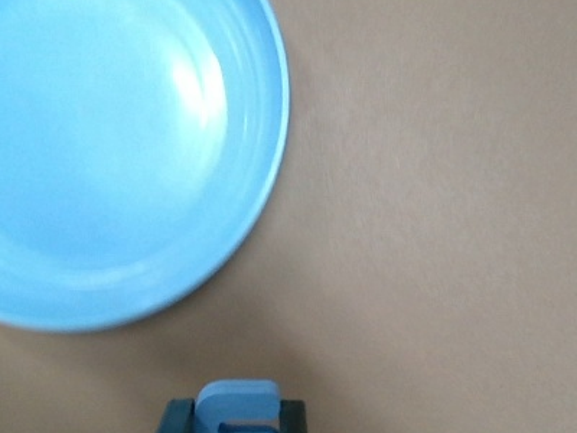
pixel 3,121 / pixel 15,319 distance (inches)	3.6
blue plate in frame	yes
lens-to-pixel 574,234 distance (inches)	10.2
